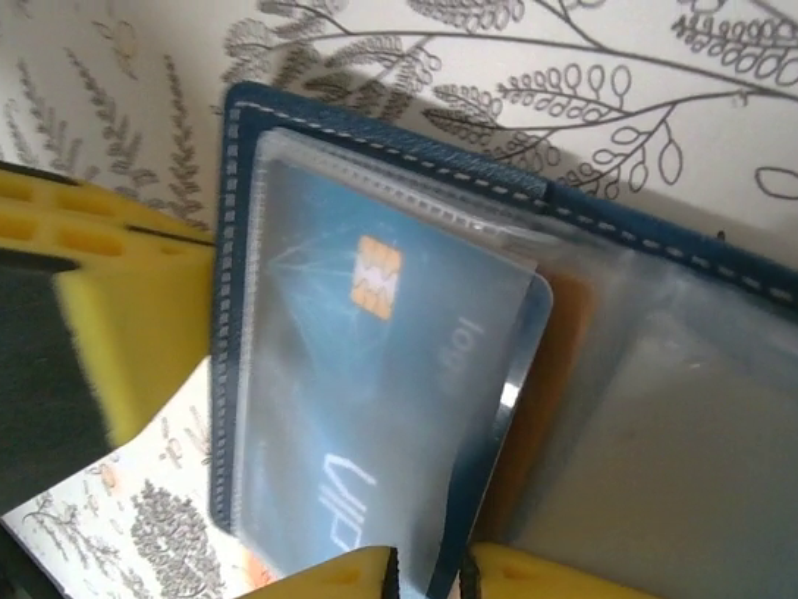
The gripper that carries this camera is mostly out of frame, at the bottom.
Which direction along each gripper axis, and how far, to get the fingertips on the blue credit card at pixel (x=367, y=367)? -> 0.010 m left / 0.031 m up / 0.011 m forward
